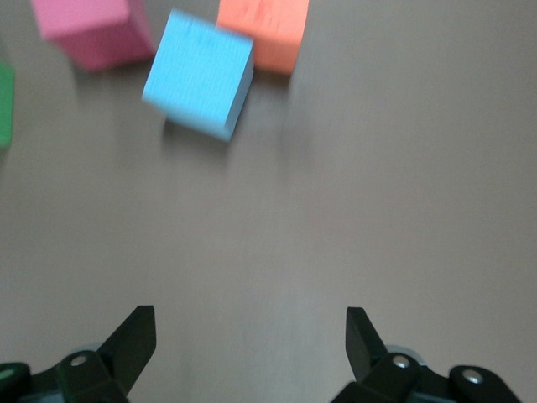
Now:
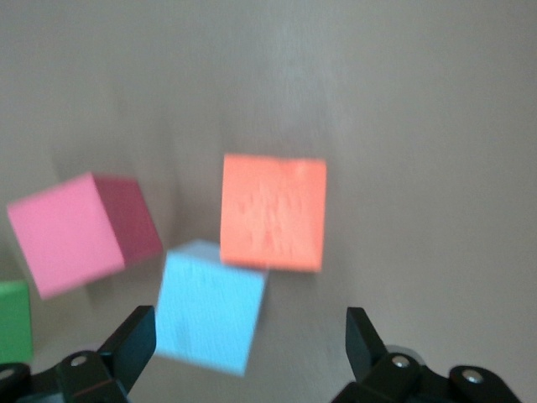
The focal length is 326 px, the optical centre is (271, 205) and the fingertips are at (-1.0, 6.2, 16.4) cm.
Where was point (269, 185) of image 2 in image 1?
out of view
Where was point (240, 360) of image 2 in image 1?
[223, 115]
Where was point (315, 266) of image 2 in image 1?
[297, 39]
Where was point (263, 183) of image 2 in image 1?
out of view
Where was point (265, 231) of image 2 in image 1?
[260, 3]
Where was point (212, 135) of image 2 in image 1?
out of view
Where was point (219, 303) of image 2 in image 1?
[211, 62]
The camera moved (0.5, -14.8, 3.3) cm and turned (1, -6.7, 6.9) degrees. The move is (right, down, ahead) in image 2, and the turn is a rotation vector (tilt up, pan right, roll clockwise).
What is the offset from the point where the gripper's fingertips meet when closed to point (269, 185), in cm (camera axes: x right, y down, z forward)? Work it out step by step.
In image 1: out of view, so can't triangulate
Depth ≈ 19.1 cm
Right of the camera = (x − centre x) × depth ÷ focal length = (269 − 271) × 19.1 ÷ 326 = -0.1 cm
Down from the camera = (y − centre y) × depth ÷ focal length = (185 − 205) × 19.1 ÷ 326 = -1.2 cm
From the fingertips = (right, down, depth) − fingertips = (-0.1, -1.2, 19.1) − (-1.0, 6.2, 16.4) = (0.9, -7.4, 2.7) cm
Is that point where the fingertips would close? no
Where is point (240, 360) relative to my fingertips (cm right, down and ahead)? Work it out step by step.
In image 1: (223, 115)
Lens distortion: small
Without the rotation = (223, 115) rotated by (-1, 6.7, -6.9) degrees = (252, 126)
Disparity in y = 126 − 360 = -234 px
Pixels from centre = 126 − 205 = -79 px
Depth = (focal length × move down − pixels from centre × move ahead) ÷ disparity = (326 × (-14.8) − (-79) × 3.3) ÷ (-234) = (-4824.8 − (-260.7)) ÷ (-234) = -4564.1 ÷ (-234) = 19.5 cm
Right of the camera = (x − centre x) × depth ÷ focal length = (240 − 271) × 19.5 ÷ 326 = -1.9 cm
Down from the camera = (y − centre y) × depth ÷ focal length = (360 − 205) × 19.5 ÷ 326 = 9.3 cm
From the fingertips = (right, down, depth) − fingertips = (-1.9, 9.3, 19.5) − (-1.0, 6.2, 16.4) = (-0.9, 3.1, 3.1) cm
Is that point where the fingertips would close? no
